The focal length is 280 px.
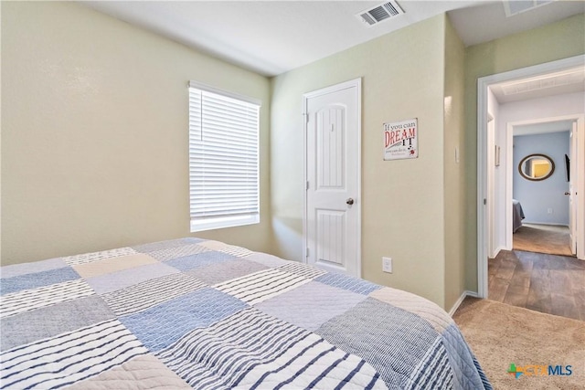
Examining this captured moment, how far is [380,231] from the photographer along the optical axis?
2484mm

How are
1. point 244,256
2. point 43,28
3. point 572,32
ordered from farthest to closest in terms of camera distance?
1. point 572,32
2. point 43,28
3. point 244,256

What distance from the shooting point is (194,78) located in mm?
2602

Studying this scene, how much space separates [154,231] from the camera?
2350mm

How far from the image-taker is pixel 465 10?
207 cm

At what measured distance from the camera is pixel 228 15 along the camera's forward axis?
2.09 metres

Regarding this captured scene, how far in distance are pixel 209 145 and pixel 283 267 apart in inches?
72.9

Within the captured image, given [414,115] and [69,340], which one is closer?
[69,340]

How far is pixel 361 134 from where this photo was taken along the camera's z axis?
2.58m

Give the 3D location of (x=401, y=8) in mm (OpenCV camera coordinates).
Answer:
(806, -1376, 2039)

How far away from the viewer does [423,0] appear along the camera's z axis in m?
1.96

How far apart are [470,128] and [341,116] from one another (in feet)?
3.96

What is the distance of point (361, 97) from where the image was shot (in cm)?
257

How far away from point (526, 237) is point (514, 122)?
2.40m

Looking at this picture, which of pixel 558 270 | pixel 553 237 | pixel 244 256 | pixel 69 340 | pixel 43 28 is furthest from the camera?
pixel 553 237

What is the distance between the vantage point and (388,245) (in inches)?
96.0

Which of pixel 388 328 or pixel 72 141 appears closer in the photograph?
pixel 388 328

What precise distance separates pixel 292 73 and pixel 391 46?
1.14m

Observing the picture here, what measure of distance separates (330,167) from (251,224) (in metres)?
1.11

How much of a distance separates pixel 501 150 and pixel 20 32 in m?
5.70

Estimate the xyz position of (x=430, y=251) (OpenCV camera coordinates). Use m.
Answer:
(1.09, 0.45, 2.20)

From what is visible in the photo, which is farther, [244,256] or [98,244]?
[98,244]

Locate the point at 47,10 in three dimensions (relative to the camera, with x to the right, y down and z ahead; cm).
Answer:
(-161, -121, 182)
